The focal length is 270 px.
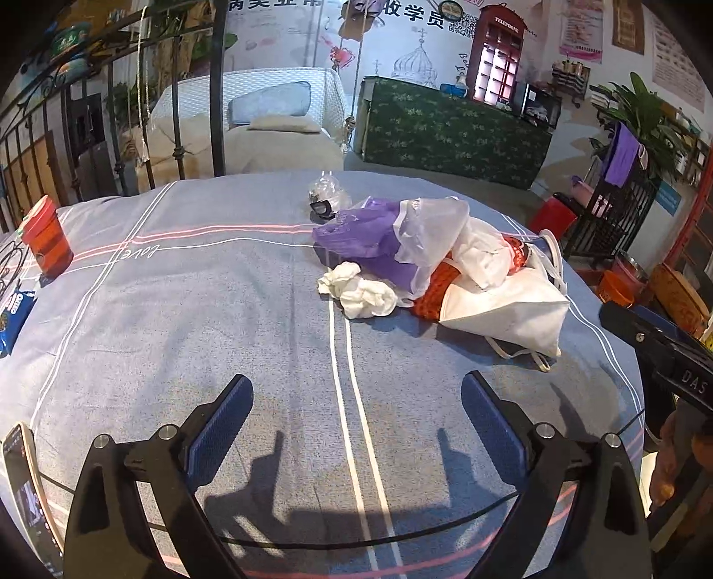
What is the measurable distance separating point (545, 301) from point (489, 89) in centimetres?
288.2

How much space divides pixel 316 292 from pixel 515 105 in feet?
9.538

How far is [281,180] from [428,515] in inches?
18.87

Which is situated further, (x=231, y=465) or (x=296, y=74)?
(x=296, y=74)

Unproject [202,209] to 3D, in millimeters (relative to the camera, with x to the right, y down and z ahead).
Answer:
(-225, -129, 333)

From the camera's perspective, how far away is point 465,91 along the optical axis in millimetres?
1715

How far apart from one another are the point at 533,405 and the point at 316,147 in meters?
1.249

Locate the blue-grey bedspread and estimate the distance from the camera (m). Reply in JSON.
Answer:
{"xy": [223, 312], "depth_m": 0.213}

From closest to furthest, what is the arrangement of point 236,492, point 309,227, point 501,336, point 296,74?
point 236,492 < point 501,336 < point 309,227 < point 296,74

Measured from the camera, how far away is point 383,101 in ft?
5.379

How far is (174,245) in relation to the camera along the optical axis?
0.888 ft

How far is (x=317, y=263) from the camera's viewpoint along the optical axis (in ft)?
0.905

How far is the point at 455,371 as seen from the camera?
0.192m

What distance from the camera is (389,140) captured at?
6.115 ft

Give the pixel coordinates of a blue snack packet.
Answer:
(14, 312)

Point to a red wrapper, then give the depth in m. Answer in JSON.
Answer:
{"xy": [430, 296], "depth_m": 0.224}

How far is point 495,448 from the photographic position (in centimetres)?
7.4

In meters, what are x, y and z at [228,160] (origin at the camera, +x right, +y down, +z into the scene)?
(-0.580, -0.622, 1.007)

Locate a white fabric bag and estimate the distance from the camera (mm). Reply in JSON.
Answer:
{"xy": [508, 307], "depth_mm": 170}

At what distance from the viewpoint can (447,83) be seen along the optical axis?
185.1cm

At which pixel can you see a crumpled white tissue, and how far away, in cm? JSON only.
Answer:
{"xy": [361, 292], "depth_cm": 21.1}

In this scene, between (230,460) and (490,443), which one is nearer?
(490,443)

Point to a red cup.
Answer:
(47, 241)
